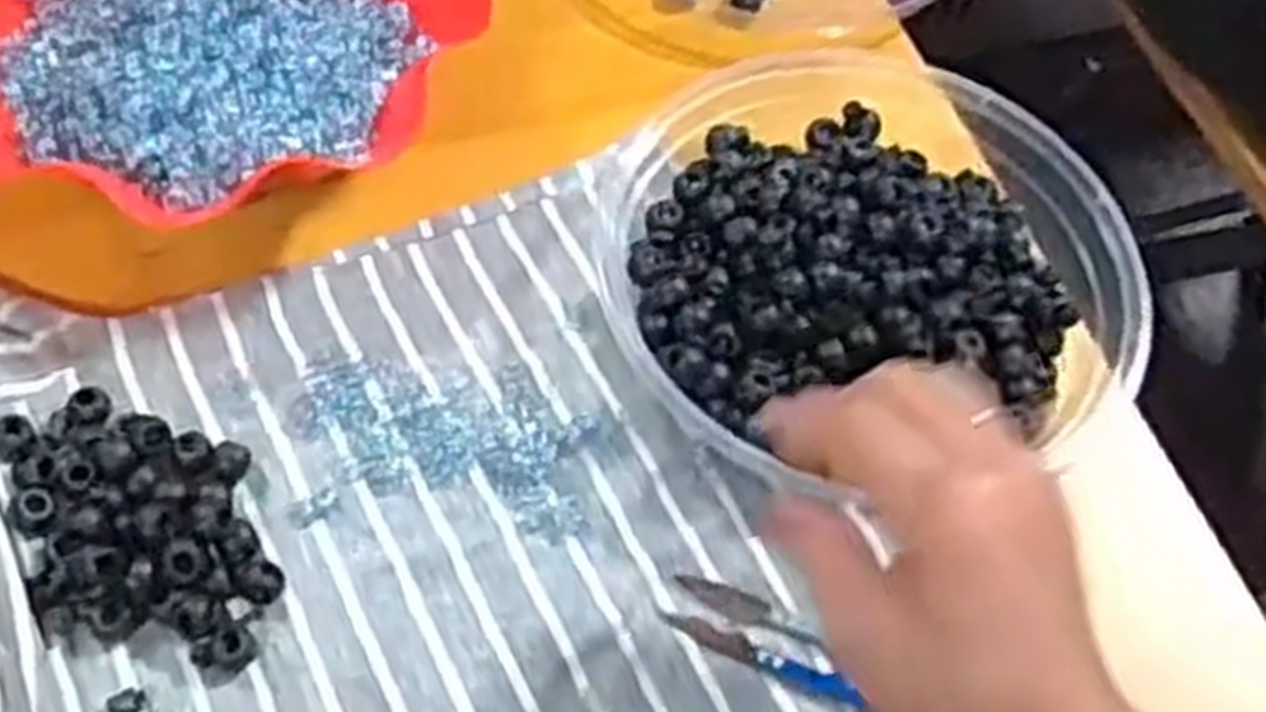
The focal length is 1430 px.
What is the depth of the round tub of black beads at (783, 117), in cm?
56.2
